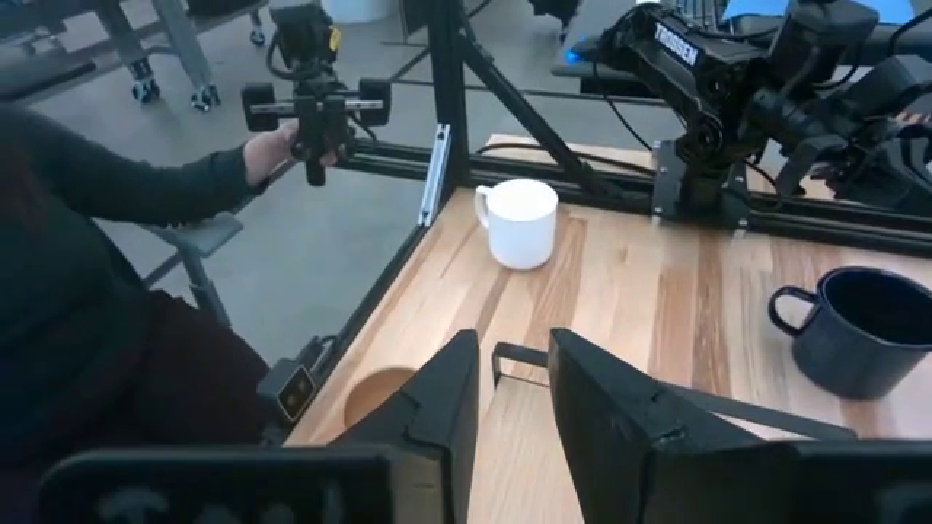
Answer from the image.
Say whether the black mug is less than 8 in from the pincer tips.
No
